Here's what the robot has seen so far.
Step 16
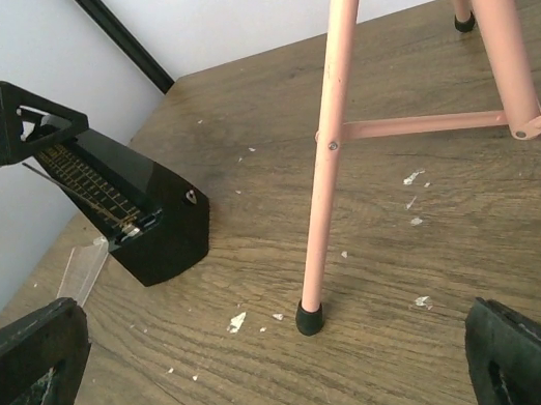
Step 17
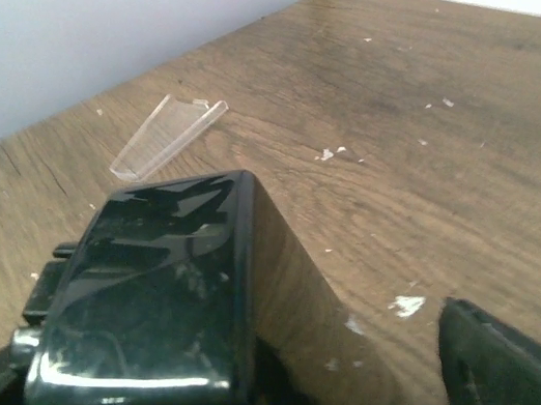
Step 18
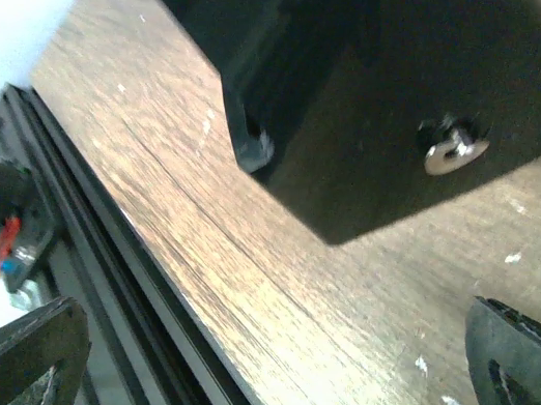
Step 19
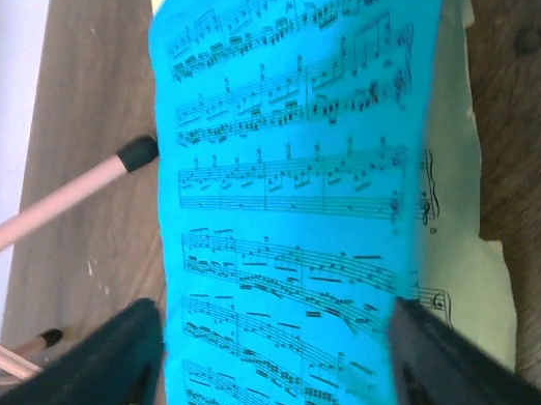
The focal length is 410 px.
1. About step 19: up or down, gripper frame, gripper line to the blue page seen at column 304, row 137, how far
0.015 meters up
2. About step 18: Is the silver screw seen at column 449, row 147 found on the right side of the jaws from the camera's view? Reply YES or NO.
YES
